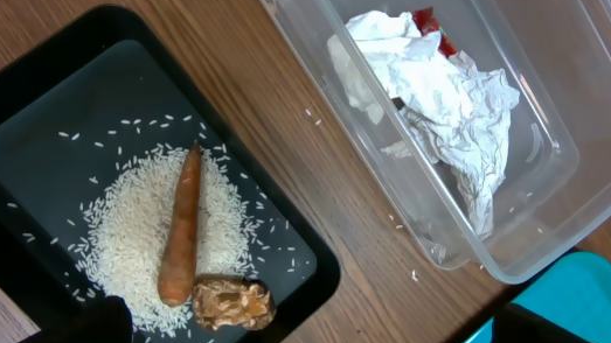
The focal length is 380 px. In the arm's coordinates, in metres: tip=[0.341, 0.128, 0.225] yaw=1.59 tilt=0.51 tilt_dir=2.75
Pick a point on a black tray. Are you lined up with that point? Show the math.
Black tray: pixel (99, 76)
Spot straight below the gripper: (251, 227)
Gap right in the picture ≈ -0.119 m
Gap up in the picture ≈ 0.119 m
Picture right, in the arm's axes = (cos(yaw), sin(yaw)) = (cos(1.59), sin(1.59)) = (-0.019, 1.000)
Picture up, in the arm's axes = (-sin(yaw), cos(yaw)) = (-1.000, -0.019)
Move = gap right × picture right + gap up × picture up = -0.119 × (-0.019, 1.000) + 0.119 × (-1.000, -0.019) = (-0.117, -0.121) m
Goal = tip + move = (0.341, 0.128) + (-0.117, -0.121) = (0.224, 0.007) m
Length of the move = √((-0.117)² + (-0.121)²) = 0.168 m
Lined up (within 0.02 m)? 0.168 ≥ 0.02, so no
